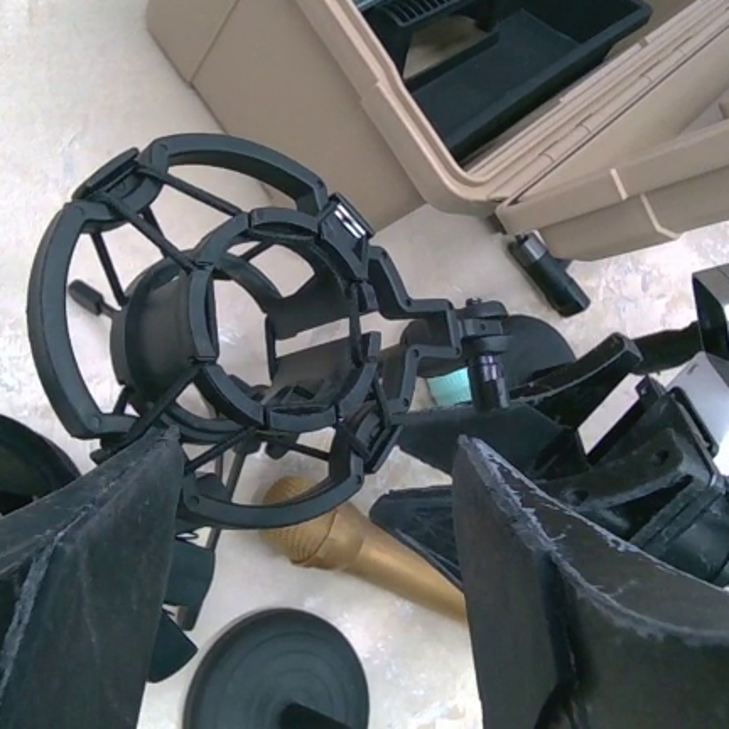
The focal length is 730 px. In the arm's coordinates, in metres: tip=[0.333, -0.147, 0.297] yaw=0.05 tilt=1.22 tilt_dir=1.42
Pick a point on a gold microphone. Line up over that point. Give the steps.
Gold microphone: pixel (338, 542)
Going straight down, the gripper lands at: (86, 527)
Error right in the picture ≈ 0.130 m
Error up in the picture ≈ -0.006 m
Picture right, in the arm's axes = (cos(yaw), sin(yaw)) = (cos(0.05), sin(0.05)) = (0.999, 0.050)
Picture up, in the arm's axes = (-sin(yaw), cos(yaw)) = (-0.050, 0.999)
Move = error right × picture right + error up × picture up = 0.130 × (0.999, 0.050) + (-0.006) × (-0.050, 0.999) = (0.130, 0.001) m
Goal = tip + move = (0.333, -0.147) + (0.130, 0.001) = (0.463, -0.146) m
Length of the move = √(0.130² + 0.001²) = 0.130 m
Already lined up (within 0.02 m)? 0.130 ≥ 0.02, so no
